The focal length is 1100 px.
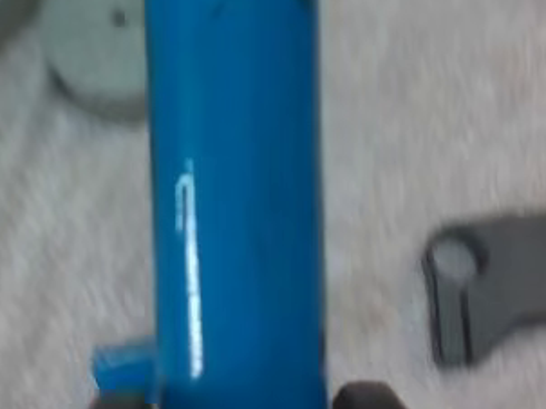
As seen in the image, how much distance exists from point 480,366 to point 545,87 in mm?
88

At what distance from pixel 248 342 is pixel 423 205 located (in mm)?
249

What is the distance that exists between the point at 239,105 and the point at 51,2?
25.5cm

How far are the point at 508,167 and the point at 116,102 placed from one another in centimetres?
12.0

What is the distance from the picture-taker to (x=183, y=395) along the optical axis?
95 mm

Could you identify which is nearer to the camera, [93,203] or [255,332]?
[255,332]

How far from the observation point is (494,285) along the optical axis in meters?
0.318

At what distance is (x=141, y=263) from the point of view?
33.9 centimetres

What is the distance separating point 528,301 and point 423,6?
10.0 cm

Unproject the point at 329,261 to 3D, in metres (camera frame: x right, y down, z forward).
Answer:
(0.017, 0.017, 0.336)

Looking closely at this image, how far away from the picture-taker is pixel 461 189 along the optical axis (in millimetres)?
339

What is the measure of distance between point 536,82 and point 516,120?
0.014m

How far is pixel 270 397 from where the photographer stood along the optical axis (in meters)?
0.095

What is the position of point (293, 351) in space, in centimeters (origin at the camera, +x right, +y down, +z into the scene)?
(0.2, 1.3, 9.5)

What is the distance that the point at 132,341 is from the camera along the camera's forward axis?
331mm

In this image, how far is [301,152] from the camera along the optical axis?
0.311ft

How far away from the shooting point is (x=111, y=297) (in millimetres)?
336

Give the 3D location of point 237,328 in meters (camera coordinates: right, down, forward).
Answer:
(-0.003, 0.010, 0.094)

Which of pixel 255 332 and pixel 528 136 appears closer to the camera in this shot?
pixel 255 332

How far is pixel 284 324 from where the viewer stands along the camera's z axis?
0.095 m
